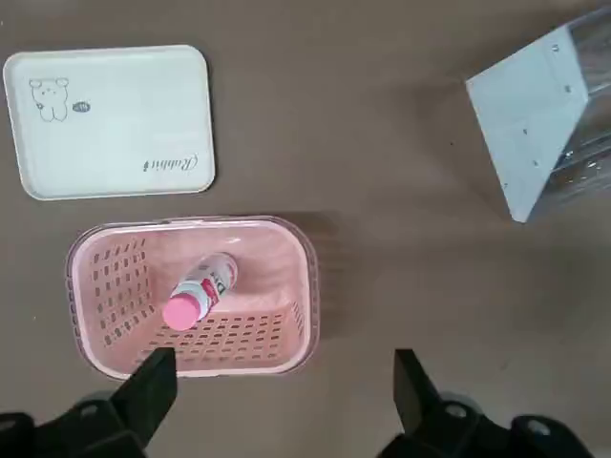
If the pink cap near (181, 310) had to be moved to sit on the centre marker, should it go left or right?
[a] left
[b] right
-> b
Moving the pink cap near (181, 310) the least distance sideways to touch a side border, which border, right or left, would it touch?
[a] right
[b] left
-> b
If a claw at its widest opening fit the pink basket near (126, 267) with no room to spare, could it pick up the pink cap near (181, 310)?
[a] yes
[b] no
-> a
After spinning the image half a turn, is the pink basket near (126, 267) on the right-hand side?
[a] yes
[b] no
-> a
